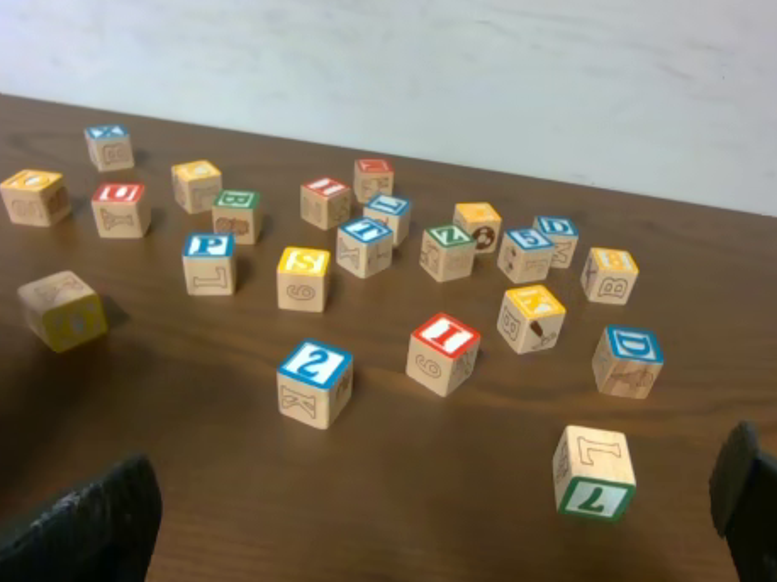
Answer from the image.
(1) Forward gap along the gripper's pointing direction between gripper tips and the block at [318, 369] in centimetres? Leave out the unit.
Solution: 16.8
(2) how much to nudge the hand left or right for the block at [318, 369]
(in centimetres) Leave out the unit. Positive means right.
Solution: -5.8
(3) From the tips of the fingers, how far forward along the approach axis is the yellow-faced cube at [306, 262] in centimetres? Leave out the unit.
Solution: 26.0
(4) Determine the left-right offset of the yellow-faced cube at [306, 262] from the fingertips. (in centimetres) Leave out the unit. Positive means right.
Solution: -8.2
